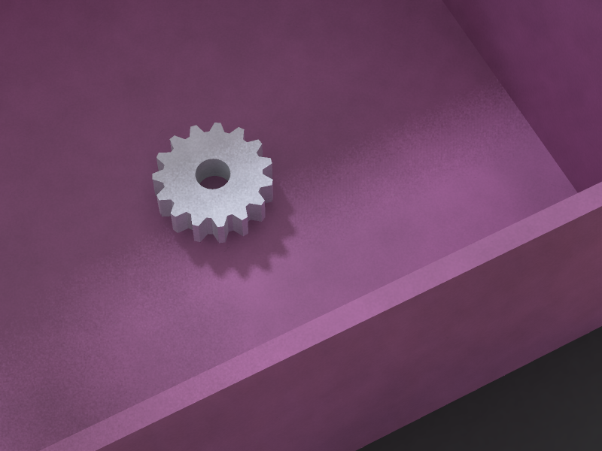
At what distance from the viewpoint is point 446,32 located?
23.04 inches

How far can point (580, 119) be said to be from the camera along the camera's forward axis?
1.705 ft

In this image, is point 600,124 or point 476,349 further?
point 600,124

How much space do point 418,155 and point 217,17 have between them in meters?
0.107

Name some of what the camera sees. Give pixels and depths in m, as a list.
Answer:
- gear [223, 201]: 0.531 m

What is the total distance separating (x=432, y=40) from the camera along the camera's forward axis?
583 mm

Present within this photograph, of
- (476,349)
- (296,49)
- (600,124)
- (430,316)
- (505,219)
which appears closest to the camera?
(430,316)

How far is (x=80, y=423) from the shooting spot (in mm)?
503

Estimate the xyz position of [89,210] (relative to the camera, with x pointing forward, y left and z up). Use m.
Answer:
(0.544, 0.083, 0.006)

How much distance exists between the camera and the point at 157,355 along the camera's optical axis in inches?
20.31

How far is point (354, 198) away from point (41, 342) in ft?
0.440

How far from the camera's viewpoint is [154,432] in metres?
0.387

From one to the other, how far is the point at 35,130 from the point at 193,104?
0.065 m

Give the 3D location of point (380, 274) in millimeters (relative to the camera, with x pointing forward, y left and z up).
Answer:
(532, -31, -19)

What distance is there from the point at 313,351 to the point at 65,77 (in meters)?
0.227

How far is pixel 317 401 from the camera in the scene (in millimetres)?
435

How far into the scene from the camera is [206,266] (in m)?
0.533

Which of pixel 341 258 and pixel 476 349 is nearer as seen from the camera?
pixel 476 349
